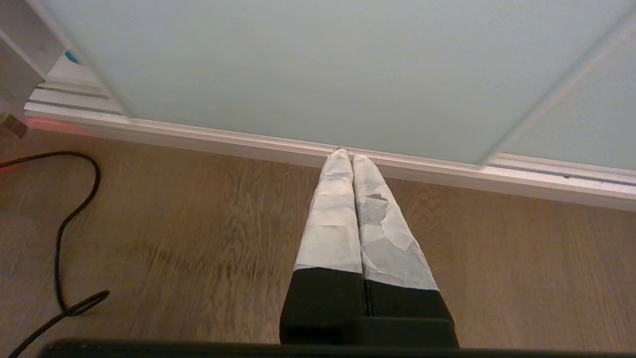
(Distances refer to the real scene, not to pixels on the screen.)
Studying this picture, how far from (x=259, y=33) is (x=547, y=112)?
0.53 metres

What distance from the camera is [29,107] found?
77.1 cm

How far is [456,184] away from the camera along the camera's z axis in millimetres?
820

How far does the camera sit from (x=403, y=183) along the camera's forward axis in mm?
822

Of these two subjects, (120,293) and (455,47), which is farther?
(120,293)

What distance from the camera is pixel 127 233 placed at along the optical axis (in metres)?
0.72

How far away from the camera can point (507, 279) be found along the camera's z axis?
730mm

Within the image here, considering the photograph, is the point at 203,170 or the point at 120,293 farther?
the point at 203,170

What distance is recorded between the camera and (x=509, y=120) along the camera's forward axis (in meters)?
0.60

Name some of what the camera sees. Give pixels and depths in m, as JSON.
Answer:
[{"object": "wooden floor", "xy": [198, 239], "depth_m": 0.727}]

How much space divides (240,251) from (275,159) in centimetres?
24.3

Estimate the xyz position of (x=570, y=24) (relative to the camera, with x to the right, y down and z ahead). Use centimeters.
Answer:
(33.5, -21.1, 42.7)

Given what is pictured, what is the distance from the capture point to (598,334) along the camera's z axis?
68.8cm

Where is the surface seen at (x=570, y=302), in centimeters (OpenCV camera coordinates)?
(56.0, 27.4, 71.5)

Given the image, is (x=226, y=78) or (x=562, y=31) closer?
(x=562, y=31)

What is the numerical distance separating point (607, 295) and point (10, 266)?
1323 mm

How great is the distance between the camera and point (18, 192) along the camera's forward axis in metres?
0.75

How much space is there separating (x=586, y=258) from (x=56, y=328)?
46.39 inches
